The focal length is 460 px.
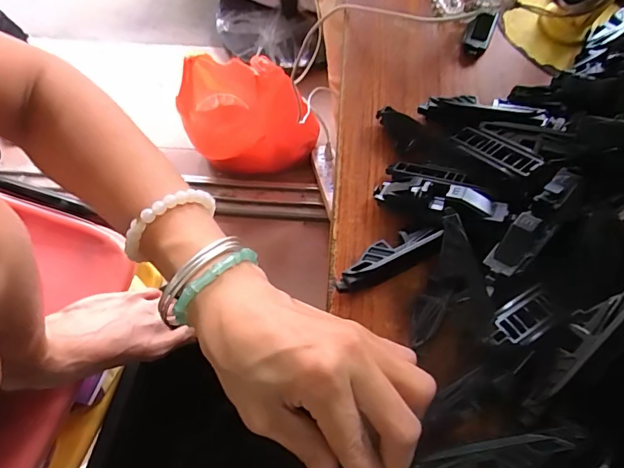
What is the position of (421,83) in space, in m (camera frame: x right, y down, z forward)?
(0.080, -0.111, 0.337)

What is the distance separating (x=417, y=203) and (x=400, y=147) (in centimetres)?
4.9

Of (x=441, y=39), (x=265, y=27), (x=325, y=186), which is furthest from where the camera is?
(x=265, y=27)

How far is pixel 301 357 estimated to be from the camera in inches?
7.86

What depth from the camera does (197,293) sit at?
235 millimetres

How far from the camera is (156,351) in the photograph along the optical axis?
0.471 metres

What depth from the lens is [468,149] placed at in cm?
28.7

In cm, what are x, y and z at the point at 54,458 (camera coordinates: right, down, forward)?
(-27.8, 24.3, 49.9)

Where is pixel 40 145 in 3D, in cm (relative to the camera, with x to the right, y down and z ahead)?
(-17.0, -5.5, 29.0)

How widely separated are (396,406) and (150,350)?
334mm

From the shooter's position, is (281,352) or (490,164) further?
(490,164)

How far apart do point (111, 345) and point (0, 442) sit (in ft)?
0.419

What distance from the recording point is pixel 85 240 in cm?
50.6

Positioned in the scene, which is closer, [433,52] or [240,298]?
[240,298]

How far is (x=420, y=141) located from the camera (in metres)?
0.301

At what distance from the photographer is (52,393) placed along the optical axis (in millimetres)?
448

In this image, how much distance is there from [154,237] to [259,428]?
0.115m

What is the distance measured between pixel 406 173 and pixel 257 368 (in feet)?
0.501

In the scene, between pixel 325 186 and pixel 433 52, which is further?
pixel 325 186

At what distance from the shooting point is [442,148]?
0.295 meters

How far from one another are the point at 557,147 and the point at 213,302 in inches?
8.37

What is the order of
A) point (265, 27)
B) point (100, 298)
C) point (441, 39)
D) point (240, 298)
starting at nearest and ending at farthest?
1. point (240, 298)
2. point (441, 39)
3. point (100, 298)
4. point (265, 27)

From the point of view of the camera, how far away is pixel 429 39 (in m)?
0.364
